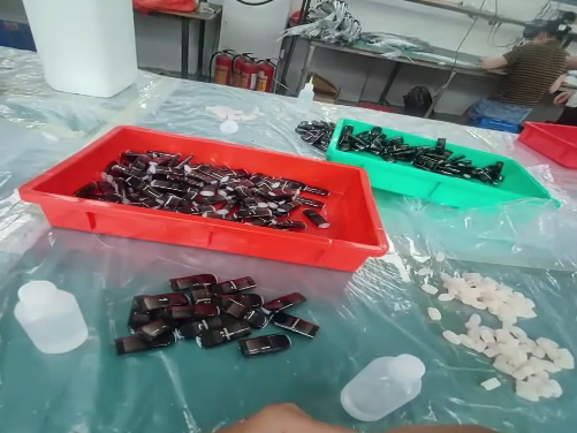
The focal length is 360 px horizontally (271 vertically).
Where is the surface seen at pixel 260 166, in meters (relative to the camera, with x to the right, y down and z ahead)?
(-0.043, -0.099, 0.558)

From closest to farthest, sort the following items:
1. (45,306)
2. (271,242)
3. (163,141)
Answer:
(45,306), (271,242), (163,141)

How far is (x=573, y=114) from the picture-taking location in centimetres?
173.3

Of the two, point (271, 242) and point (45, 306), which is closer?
point (45, 306)

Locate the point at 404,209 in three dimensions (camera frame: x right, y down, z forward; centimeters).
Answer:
(17.7, -1.3, 55.8)

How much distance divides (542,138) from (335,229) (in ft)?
2.75

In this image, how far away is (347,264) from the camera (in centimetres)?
38.9

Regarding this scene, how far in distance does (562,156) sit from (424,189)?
2.003ft

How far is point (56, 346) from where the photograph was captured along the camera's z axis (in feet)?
0.80

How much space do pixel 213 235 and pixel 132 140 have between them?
0.26 meters

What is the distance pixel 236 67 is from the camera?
2.84 m

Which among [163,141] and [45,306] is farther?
[163,141]

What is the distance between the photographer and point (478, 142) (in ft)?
3.20

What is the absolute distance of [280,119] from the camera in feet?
2.72

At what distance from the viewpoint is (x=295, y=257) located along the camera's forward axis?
0.38m

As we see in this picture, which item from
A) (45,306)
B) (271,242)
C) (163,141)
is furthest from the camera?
(163,141)

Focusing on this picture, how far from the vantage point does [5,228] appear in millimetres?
355

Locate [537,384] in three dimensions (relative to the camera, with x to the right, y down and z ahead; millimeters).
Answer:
(220, 197, 308)

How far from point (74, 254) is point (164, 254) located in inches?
3.29

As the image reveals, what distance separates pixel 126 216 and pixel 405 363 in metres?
0.31

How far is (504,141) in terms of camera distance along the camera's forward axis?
3.412ft

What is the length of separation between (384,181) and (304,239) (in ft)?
0.85
